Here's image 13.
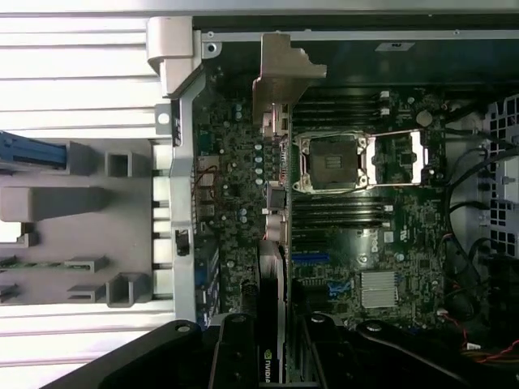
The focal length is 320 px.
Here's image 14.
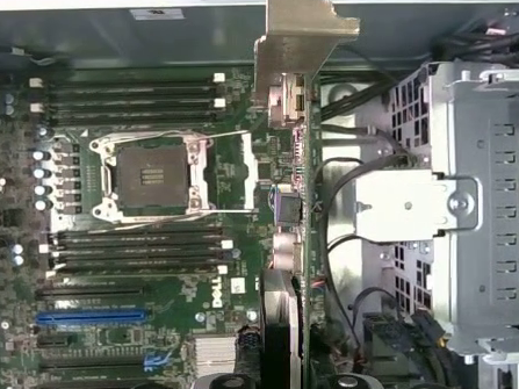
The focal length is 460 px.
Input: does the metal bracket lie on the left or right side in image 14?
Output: right
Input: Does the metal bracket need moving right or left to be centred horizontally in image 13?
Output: right
